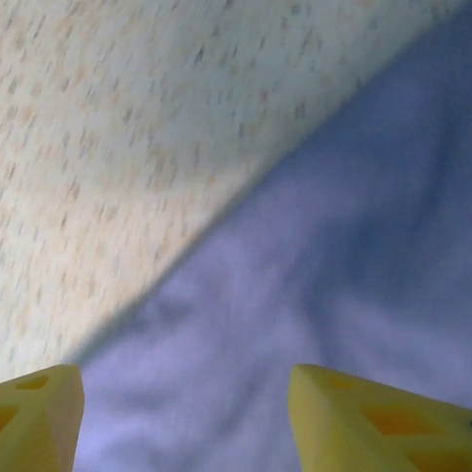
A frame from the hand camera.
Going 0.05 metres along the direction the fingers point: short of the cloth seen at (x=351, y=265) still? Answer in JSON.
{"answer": false}
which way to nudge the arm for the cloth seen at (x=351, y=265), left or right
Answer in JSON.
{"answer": "right"}
